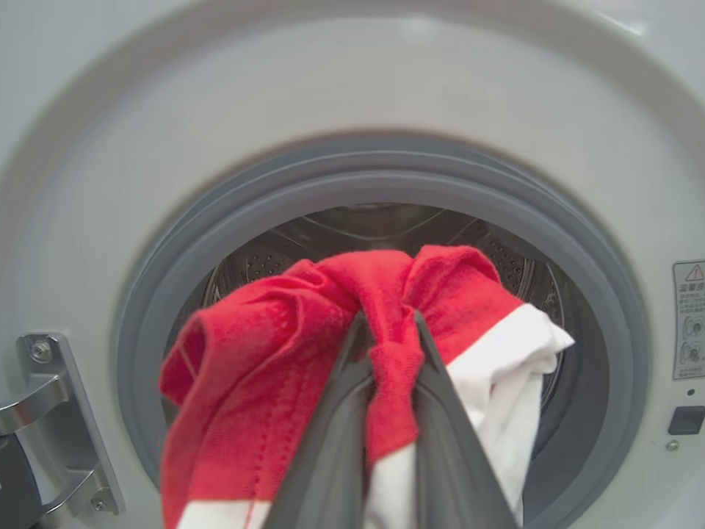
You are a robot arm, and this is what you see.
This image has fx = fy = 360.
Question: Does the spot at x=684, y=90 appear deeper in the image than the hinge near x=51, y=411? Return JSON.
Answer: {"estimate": false}

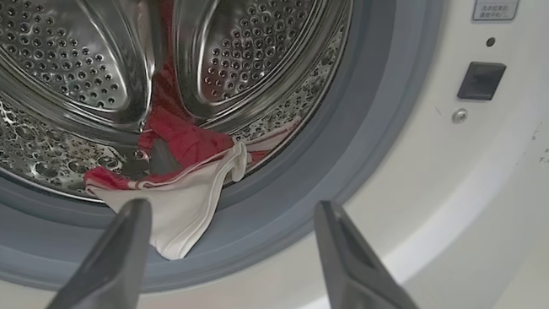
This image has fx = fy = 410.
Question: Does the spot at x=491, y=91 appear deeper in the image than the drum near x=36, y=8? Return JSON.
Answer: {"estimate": false}

